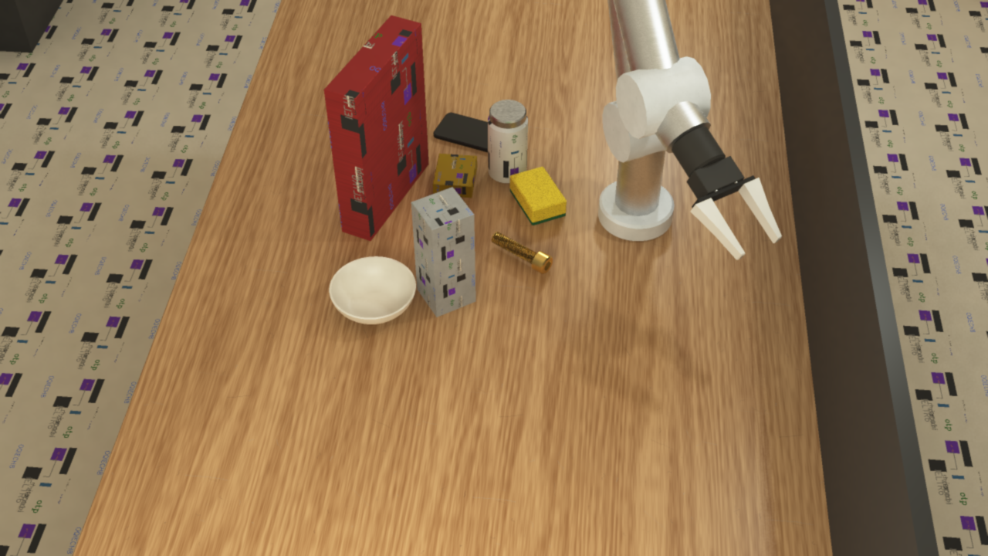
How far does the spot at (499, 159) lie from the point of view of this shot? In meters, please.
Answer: 2.01 metres
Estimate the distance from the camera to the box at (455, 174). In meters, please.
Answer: 2.03 metres
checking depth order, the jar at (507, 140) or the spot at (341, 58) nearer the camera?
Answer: the jar at (507, 140)
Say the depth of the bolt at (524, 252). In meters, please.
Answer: 1.91 metres
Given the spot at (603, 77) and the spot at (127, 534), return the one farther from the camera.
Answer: the spot at (603, 77)
